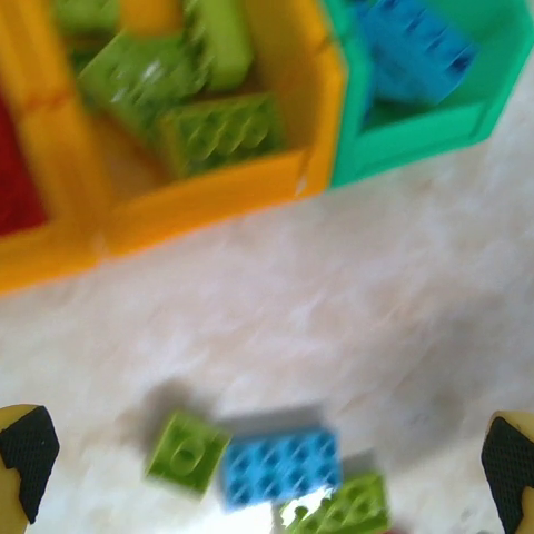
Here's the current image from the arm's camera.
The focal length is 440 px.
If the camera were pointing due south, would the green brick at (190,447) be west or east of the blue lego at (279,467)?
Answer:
East
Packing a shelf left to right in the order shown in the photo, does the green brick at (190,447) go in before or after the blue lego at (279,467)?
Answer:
Before
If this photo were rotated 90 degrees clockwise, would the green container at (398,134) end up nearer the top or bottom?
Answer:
Bottom
